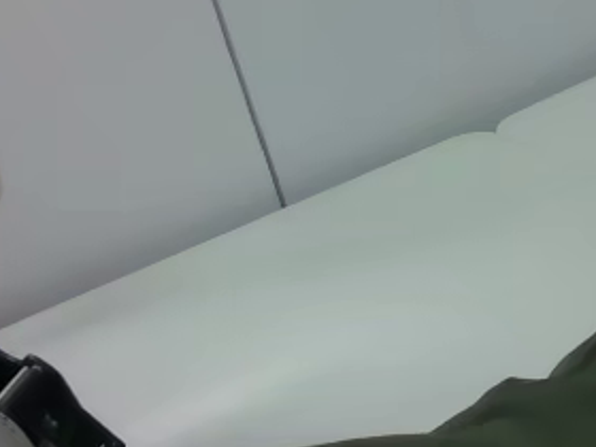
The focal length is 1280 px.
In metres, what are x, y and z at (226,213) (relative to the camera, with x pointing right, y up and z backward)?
(-0.050, 0.007, -0.908)

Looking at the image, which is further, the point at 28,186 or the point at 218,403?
the point at 28,186

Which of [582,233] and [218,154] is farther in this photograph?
[218,154]

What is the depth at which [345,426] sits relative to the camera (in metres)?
0.612

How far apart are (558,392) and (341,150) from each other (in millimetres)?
396

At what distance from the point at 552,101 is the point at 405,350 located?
341 mm

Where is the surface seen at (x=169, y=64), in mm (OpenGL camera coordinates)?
(-85, 105, -862)

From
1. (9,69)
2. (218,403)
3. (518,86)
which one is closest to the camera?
(218,403)

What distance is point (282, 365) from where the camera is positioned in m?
0.690

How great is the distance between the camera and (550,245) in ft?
2.361

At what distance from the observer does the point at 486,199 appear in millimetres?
809

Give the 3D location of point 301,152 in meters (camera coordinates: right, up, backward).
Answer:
(0.002, 0.051, -0.913)

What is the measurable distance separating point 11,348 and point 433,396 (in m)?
0.321

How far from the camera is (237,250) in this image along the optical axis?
857mm

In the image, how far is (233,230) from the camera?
91.0 cm

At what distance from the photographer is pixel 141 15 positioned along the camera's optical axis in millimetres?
846

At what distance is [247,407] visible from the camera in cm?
66.1

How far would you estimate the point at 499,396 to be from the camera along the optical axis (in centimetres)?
56.7

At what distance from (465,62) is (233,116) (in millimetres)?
179

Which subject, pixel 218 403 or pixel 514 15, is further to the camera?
pixel 514 15

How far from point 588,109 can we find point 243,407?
0.371m

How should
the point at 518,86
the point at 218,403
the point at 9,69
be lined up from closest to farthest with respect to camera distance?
1. the point at 218,403
2. the point at 9,69
3. the point at 518,86

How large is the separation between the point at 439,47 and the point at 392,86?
4.5 cm
